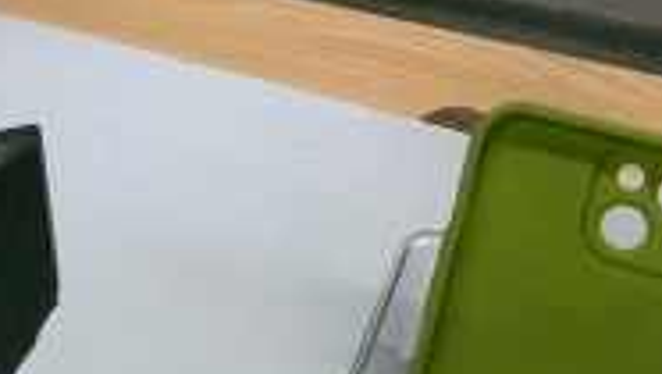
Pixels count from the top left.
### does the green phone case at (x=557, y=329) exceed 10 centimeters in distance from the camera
Yes

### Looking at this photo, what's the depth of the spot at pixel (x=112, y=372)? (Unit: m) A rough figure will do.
It's 0.29 meters away.

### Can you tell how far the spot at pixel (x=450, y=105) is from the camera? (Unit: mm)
About 410 millimeters from the camera.

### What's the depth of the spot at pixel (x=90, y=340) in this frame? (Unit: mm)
The depth is 302 millimeters.

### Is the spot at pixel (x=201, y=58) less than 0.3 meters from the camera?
No

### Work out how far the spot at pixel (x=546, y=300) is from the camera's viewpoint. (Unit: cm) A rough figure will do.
23 centimeters, roughly.

